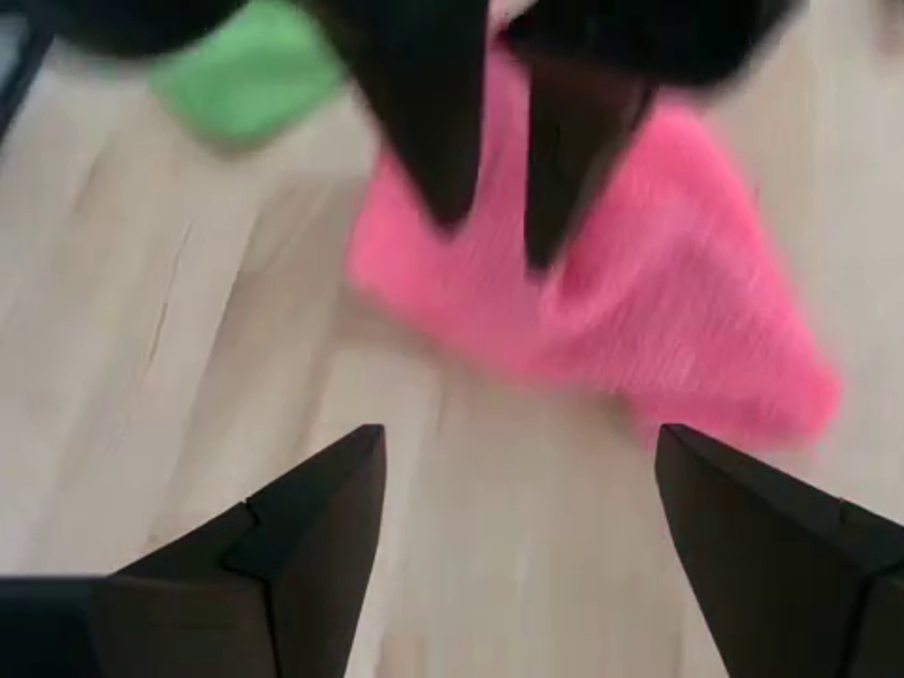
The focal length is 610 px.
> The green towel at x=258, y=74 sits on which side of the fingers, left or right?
Pretty sure it's left.
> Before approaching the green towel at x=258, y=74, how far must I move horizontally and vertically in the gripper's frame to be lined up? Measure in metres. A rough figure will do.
It's 0.11 metres to the left and 0.07 metres up in the gripper's frame.
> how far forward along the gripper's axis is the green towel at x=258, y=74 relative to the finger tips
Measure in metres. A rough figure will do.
Approx. 0.21 metres.
